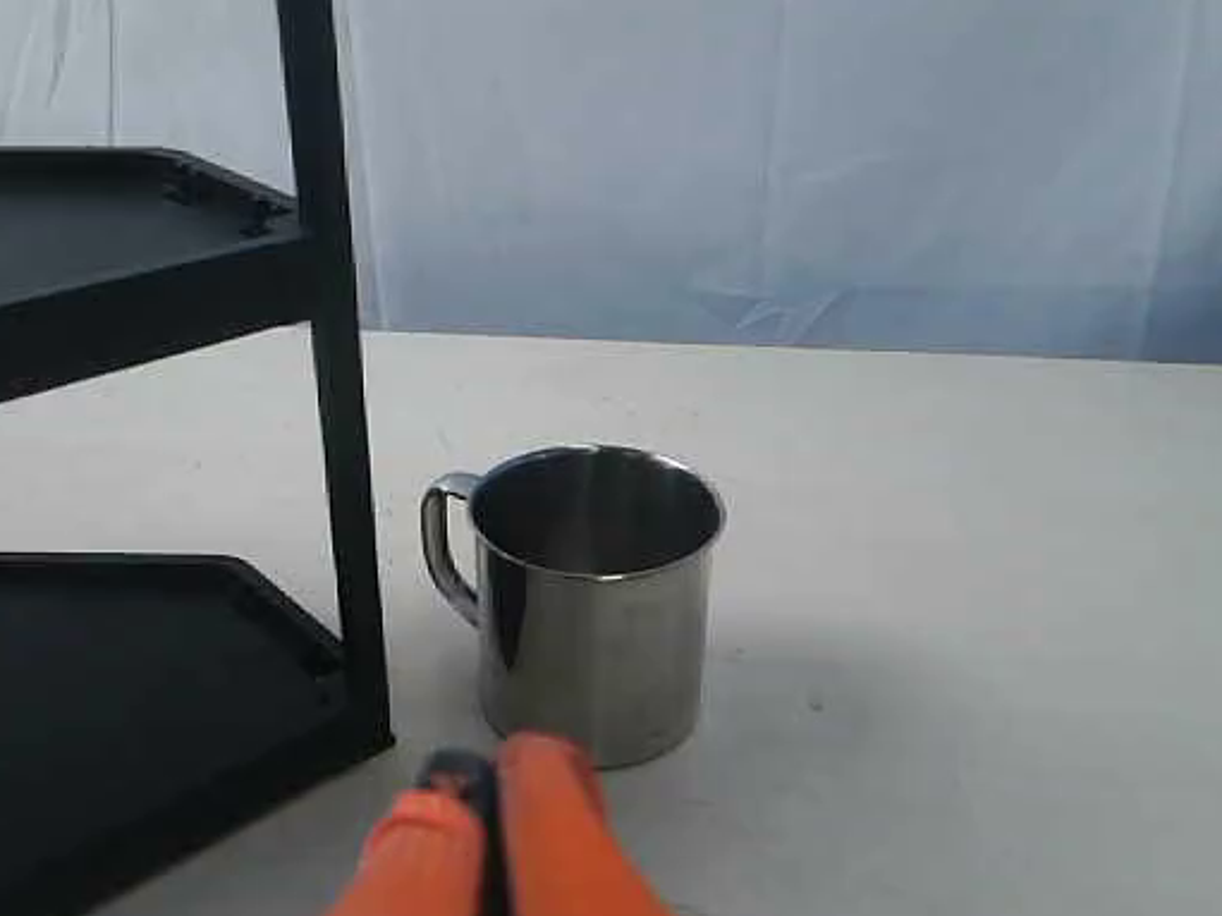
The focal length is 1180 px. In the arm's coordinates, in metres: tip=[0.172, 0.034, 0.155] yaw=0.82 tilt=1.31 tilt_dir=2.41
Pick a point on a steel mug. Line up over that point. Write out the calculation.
Steel mug: pixel (599, 599)
Spot straight below the gripper: below the image
Gap right in the image ~ 0.026 m
Gap up in the image ~ 0.197 m
Image right, in the arm's axes = (cos(yaw), sin(yaw)) = (cos(0.82), sin(0.82)) = (0.682, 0.731)
Image up, in the arm's axes = (-sin(yaw), cos(yaw)) = (-0.731, 0.682)
Move = gap right * image right + gap up * image up = 0.026 * (0.682, 0.731) + 0.197 * (-0.731, 0.682) = (-0.126, 0.153) m
New position = tip + move = (0.172, 0.034) + (-0.126, 0.153) = (0.046, 0.187) m
Length of the move = sqrt((-0.126)**2 + 0.153**2) = 0.198 m
Lined up before moving (within 0.02 m)? 0.198 >= 0.02, so no
